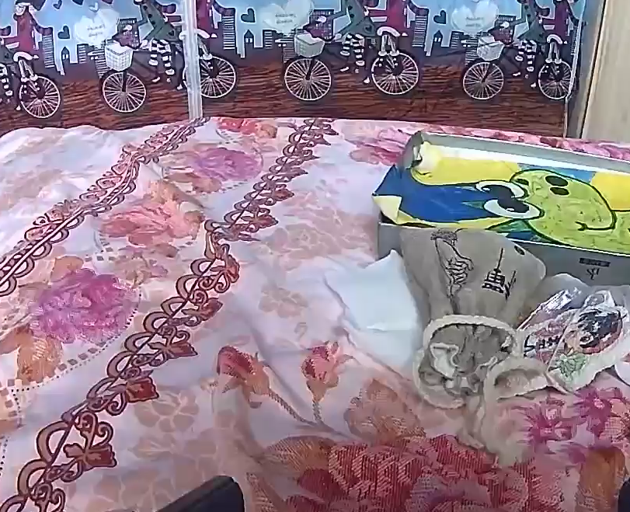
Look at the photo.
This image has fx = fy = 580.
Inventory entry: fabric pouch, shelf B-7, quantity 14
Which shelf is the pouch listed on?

The pouch is listed on shelf B-7.

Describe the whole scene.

A pink and white floral bedspread fills most of the view, with a patterned backdrop of bicycles behind it. On the right, a grey box holds a painting with a green cartoon face on blue and yellow. In front of it are a grey fabric item with pale fluffy trim, something thin and white, and clear printed packaging.

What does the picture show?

A floral bedspread with a grey box holding a colourful painting, a grey fabric item, a white sheet and some printed plastic packaging on it.

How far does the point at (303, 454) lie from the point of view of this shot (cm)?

28.0 centimetres

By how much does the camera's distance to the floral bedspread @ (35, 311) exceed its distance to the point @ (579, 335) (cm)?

6.1 centimetres

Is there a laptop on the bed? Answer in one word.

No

